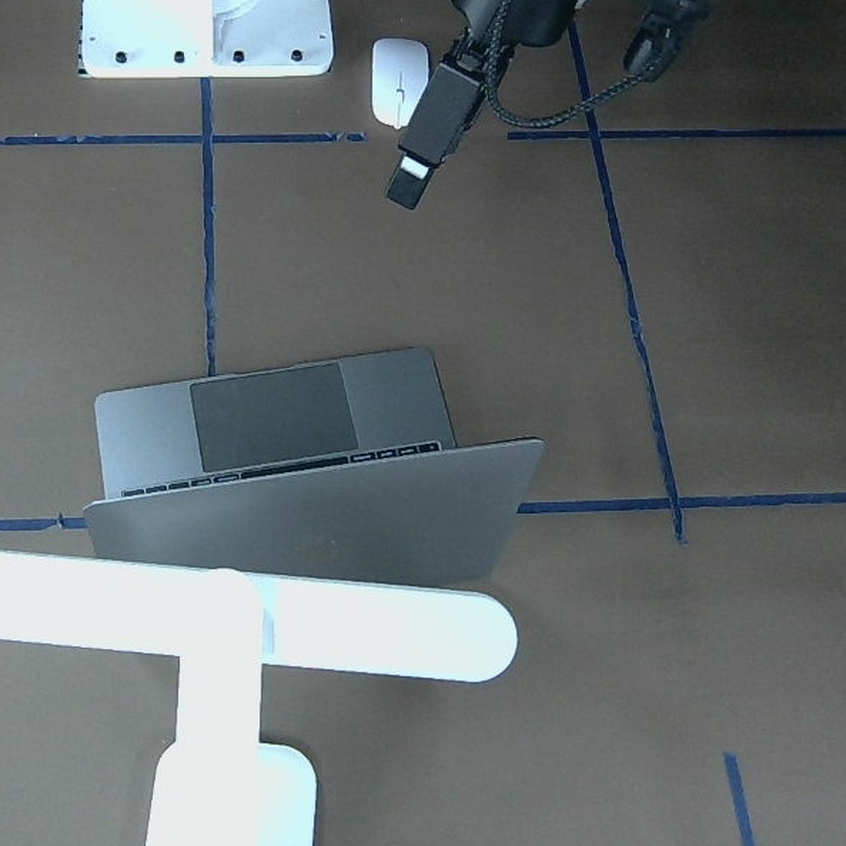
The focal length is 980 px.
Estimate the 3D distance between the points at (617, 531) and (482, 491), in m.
0.227
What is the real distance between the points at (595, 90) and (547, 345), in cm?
32.0
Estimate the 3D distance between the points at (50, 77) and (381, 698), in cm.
69.4
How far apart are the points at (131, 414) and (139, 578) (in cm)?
40.5
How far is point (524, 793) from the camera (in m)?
0.754
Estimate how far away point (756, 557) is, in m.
0.843
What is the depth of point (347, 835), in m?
0.738
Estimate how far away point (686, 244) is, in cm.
97.0
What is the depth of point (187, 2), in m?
1.023
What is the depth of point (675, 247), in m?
0.969
